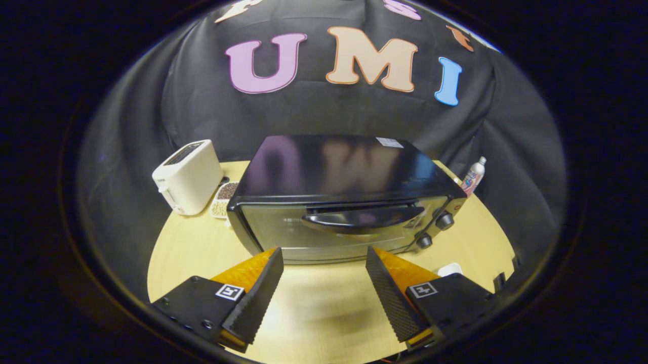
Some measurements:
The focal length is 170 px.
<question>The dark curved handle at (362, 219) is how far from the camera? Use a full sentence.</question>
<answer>Along the camera's viewing axis, the dark curved handle at (362, 219) is 6.2 inches out.</answer>
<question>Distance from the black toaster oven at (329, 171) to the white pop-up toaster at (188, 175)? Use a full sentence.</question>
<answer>The actual distance between the white pop-up toaster at (188, 175) and the black toaster oven at (329, 171) is close to 14.3 inches.</answer>
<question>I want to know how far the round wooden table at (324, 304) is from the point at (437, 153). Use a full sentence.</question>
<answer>The real-world distance between the round wooden table at (324, 304) and the point at (437, 153) is approximately 34.6 inches.</answer>
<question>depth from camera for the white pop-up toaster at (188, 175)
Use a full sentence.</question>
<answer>The estimated depth of the white pop-up toaster at (188, 175) from the camera is 11.9 inches.</answer>
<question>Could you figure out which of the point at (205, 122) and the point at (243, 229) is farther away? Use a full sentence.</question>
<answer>Of the point at (205, 122) and the point at (243, 229), the camera is farther from the point at (205, 122).</answer>
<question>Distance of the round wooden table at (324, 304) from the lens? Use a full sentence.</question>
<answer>In this image, the depth of the round wooden table at (324, 304) is roughly 8.8 inches.</answer>
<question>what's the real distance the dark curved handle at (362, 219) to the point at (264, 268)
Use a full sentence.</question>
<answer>The distance of the dark curved handle at (362, 219) from the point at (264, 268) is about 4.0 inches.</answer>
